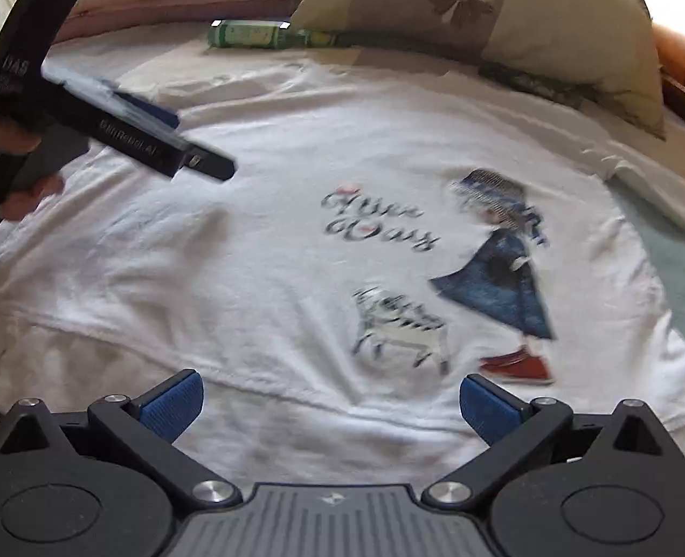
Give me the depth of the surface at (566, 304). 8.5 inches.
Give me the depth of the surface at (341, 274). 8.7 inches.
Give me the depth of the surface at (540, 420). 3.1 inches.
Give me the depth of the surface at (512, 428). 3.7 inches.
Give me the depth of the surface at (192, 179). 11.1 inches.
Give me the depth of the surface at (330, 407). 6.5 inches.
